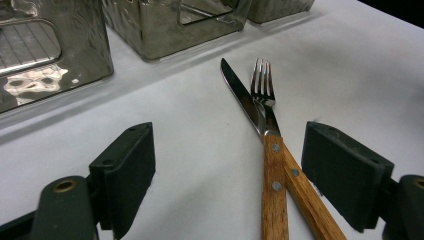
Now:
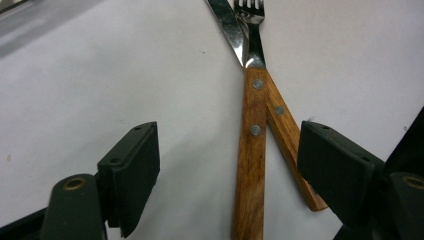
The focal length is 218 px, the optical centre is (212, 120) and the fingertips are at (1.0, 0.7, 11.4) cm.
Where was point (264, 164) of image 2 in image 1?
[287, 218]
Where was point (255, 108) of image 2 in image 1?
[275, 167]
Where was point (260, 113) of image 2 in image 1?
[279, 172]
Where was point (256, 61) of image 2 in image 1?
[273, 131]
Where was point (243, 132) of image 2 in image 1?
[265, 187]
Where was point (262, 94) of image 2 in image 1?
[280, 156]
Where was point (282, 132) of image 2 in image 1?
[300, 191]
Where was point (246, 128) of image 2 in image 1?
[268, 184]
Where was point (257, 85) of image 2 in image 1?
[275, 149]
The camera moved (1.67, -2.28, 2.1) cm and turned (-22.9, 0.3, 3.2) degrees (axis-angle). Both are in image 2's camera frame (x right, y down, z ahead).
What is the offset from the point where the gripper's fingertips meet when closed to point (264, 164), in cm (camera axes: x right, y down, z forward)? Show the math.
Same point in image 1: (287, 218)
Lens distortion: small
With the camera's turn undone = (287, 218) rotated by (22.9, -0.3, -3.2) degrees = (282, 121)
Disparity in y = 121 - 164 = -43 px
Pixels from centre = 121 - 120 = 1 px
Depth = (focal length · move down - pixels from centre · move ahead) / disparity = (218 · (-2.28) - 1 · 2.1) / (-43) = (-497.04 - 2.1) / (-43) = -499.14 / (-43) = 11.6 cm
Right of the camera = (x - centre x) · depth / focal length = (264 - 212) · 11.6 / 218 = 2.8 cm
Down from the camera = (y - centre y) · depth / focal length = (164 - 120) · 11.6 / 218 = 2.3 cm
Offset = (right, down, depth) - fingertips = (2.8, 2.3, 11.6) - (1.0, 0.7, 11.4) = (1.8, 1.6, 0.2) cm
Between the fingers? maybe
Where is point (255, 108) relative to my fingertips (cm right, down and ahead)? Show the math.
Same point in image 1: (275, 167)
Lens distortion: small
With the camera's turn undone = (275, 167) rotated by (22.9, -0.3, -3.2) degrees = (274, 75)
Disparity in y = 75 - 108 = -33 px
Pixels from centre = 75 - 120 = -45 px
Depth = (focal length · move down - pixels from centre · move ahead) / disparity = (218 · (-2.28) - (-45) · 2.1) / (-33) = (-497.04 - (-94.5)) / (-33) = -402.54 / (-33) = 12.2 cm
Right of the camera = (x - centre x) · depth / focal length = (255 - 212) · 12.2 / 218 = 2.4 cm
Down from the camera = (y - centre y) · depth / focal length = (108 - 120) · 12.2 / 218 = -0.7 cm
Offset = (right, down, depth) - fingertips = (2.4, -0.7, 12.2) - (1.0, 0.7, 11.4) = (1.4, -1.4, 0.8) cm
Between the fingers? maybe
